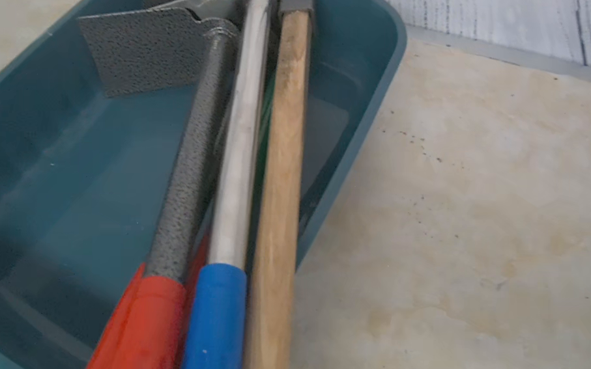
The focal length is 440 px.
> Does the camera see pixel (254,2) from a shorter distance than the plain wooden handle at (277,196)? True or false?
false
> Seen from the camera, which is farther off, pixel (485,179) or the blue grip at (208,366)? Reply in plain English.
Of pixel (485,179) and the blue grip at (208,366), the one with the larger depth is pixel (485,179).
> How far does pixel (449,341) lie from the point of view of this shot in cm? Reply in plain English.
Along the camera's viewing axis, pixel (449,341) is 30.8 cm out.
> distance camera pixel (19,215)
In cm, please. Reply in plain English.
In this image, the depth of pixel (19,215) is roughly 32.9 cm.
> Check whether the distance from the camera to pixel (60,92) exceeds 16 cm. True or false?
true
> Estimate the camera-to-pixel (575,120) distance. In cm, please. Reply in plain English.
In this image, the depth of pixel (575,120) is roughly 40.3 cm.
